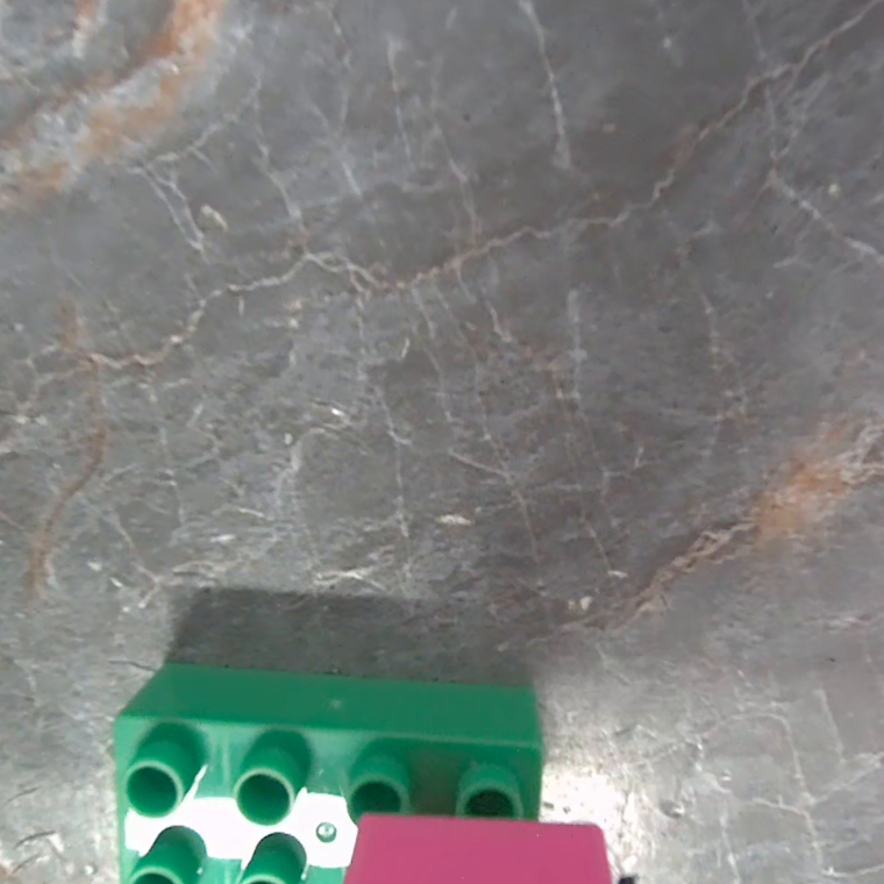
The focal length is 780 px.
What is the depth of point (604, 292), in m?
0.118
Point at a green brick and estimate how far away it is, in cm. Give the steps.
Location: (234, 845)
Edge pixels: (117, 788), (537, 813)
Apparent size = √((537 - 117)² + (813 - 788)²) = 421 px
Physical size ≈ 6.1 cm
Distance = focal length · physical size / apparent size = 780 · 6.1 / 421 = 11.3 cm
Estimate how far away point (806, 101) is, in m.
0.111
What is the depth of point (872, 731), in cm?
13.2
